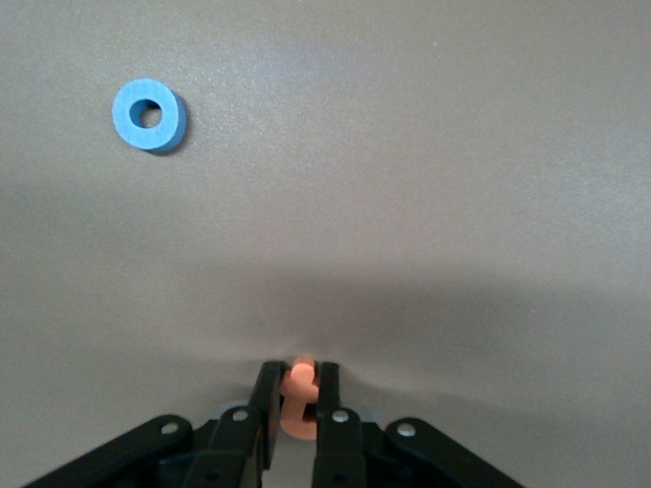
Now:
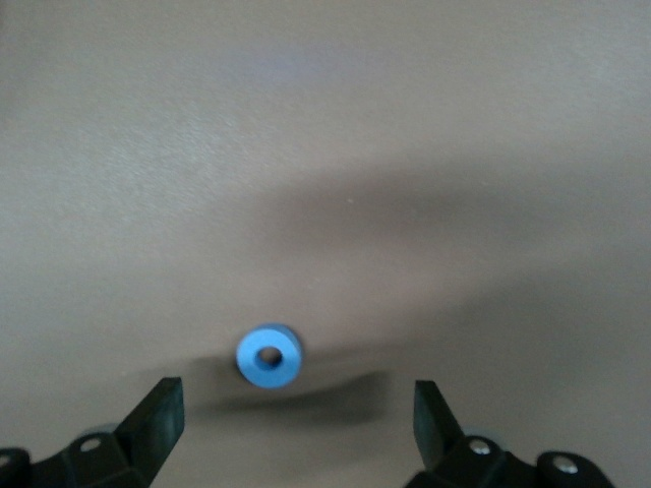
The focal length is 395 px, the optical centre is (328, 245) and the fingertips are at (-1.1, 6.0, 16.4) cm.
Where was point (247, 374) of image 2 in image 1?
[117, 120]
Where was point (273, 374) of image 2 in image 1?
[143, 131]
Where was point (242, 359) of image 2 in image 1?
[119, 101]
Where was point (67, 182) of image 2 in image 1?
out of view
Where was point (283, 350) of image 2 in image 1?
[164, 110]
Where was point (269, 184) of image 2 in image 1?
out of view
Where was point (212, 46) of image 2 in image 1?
out of view
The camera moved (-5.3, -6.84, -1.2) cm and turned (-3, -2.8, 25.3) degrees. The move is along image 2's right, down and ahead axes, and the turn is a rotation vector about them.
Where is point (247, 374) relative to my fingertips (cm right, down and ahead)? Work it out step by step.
Same point in image 1: (117, 120)
Lens distortion: small
Without the rotation = (117, 120) rotated by (3, 2.8, -25.3) degrees = (102, 199)
Disparity in y = 199 - 374 = -175 px
Pixels from centre = 199 - 245 = -46 px
Depth = (focal length × move down - pixels from centre × move ahead) / disparity = (395 × (-6.84) - (-46) × (-1.2)) / (-175) = (-2701.8 - 55.2) / (-175) = -2757 / (-175) = 15.8 cm
Right of the camera = (x - centre x) × depth / focal length = (247 - 328) × 15.8 / 395 = -3.2 cm
Down from the camera = (y - centre y) × depth / focal length = (374 - 245) × 15.8 / 395 = 5.2 cm
Offset = (right, down, depth) - fingertips = (-3.2, 5.2, 15.8) - (-1.1, 6.0, 16.4) = (-2.1, -0.8, -0.6) cm
Between the fingers? maybe
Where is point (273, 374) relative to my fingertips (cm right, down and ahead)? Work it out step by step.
Same point in image 1: (143, 131)
Lens distortion: small
Without the rotation = (143, 131) rotated by (3, 2.8, -25.3) degrees = (129, 197)
Disparity in y = 197 - 374 = -177 px
Pixels from centre = 197 - 245 = -48 px
Depth = (focal length × move down - pixels from centre × move ahead) / disparity = (395 × (-6.84) - (-48) × (-1.2)) / (-177) = (-2701.8 - 57.6) / (-177) = -2759.4 / (-177) = 15.6 cm
Right of the camera = (x - centre x) × depth / focal length = (273 - 328) × 15.6 / 395 = -2.2 cm
Down from the camera = (y - centre y) × depth / focal length = (374 - 245) × 15.6 / 395 = 5.1 cm
Offset = (right, down, depth) - fingertips = (-2.2, 5.1, 15.6) - (-1.1, 6.0, 16.4) = (-1.1, -0.9, -0.8) cm
Between the fingers? yes
